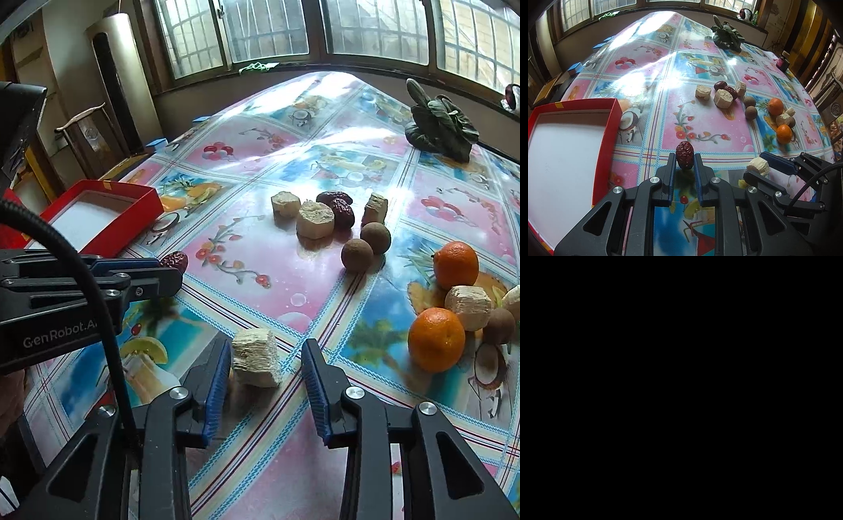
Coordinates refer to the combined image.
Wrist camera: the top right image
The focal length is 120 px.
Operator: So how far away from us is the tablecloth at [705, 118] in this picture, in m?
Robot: About 0.171 m.
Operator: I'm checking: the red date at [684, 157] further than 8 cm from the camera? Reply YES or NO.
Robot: YES.
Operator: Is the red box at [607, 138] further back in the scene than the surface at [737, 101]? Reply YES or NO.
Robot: NO.
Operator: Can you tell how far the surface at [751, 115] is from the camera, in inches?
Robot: About 6.6 in.
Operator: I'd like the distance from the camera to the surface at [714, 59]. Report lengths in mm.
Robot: About 275 mm.
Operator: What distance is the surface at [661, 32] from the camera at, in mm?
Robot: About 280 mm.
